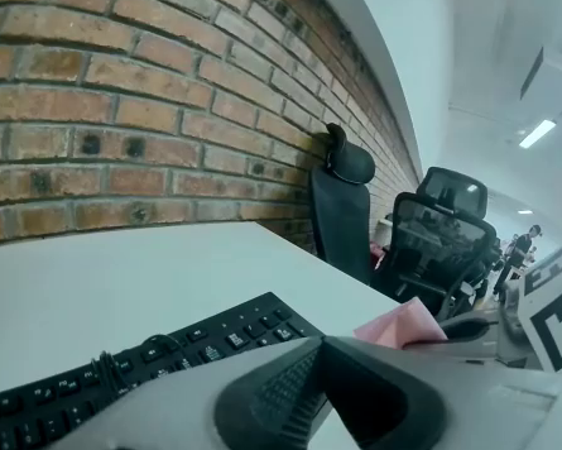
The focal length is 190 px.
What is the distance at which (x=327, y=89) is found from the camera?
565mm

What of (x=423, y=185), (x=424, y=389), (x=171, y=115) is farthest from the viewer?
(x=423, y=185)

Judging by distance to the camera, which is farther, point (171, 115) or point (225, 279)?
point (171, 115)

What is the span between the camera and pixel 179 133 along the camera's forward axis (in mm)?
348

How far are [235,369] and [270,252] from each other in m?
0.33

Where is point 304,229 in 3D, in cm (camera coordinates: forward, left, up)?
(77.3, -9.7, -1.7)

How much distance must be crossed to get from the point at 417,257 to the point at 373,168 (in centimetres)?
52.3

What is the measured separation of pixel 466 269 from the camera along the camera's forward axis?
2.022ft

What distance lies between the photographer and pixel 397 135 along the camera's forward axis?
3.897ft

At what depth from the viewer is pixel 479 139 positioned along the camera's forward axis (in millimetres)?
1935

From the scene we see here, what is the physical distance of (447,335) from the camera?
13.8 cm

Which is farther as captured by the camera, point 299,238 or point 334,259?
point 299,238

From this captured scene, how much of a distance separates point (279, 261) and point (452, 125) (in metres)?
3.73

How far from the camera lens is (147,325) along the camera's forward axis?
6.34 inches

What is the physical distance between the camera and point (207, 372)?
0.205 ft

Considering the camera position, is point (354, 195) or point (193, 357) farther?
point (354, 195)

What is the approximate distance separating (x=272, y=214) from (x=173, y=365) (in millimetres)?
523

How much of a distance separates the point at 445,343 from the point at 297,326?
0.481ft

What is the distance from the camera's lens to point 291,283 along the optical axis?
294mm

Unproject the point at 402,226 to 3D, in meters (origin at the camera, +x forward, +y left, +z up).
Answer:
(0.863, -0.625, 0.001)

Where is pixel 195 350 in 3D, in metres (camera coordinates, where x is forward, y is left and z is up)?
(0.123, 0.068, -0.091)

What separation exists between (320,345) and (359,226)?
0.66 metres

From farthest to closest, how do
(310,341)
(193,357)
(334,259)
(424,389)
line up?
(334,259)
(193,357)
(310,341)
(424,389)
